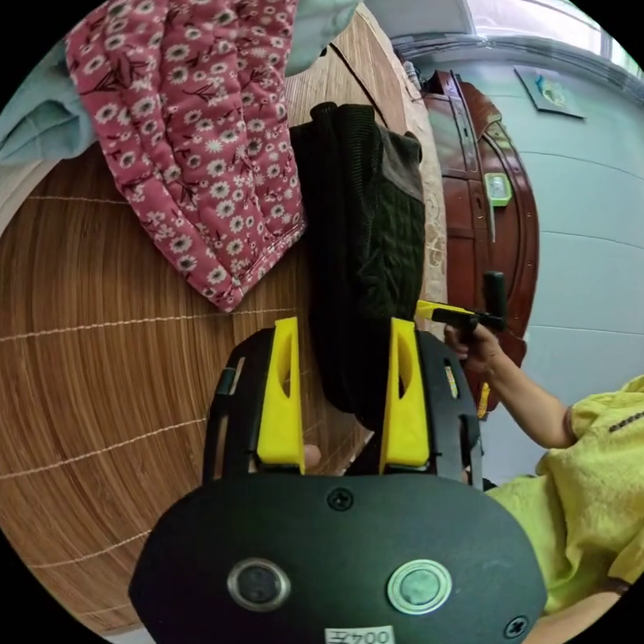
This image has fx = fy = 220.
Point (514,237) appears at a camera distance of 84 cm.
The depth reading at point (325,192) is 17 cm.
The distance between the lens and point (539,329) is 88 cm.
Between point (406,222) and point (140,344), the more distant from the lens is point (406,222).
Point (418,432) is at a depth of 6 cm.
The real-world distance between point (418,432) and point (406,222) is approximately 28 cm.
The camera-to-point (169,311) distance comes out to 11 cm.
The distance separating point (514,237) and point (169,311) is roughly 137 cm.
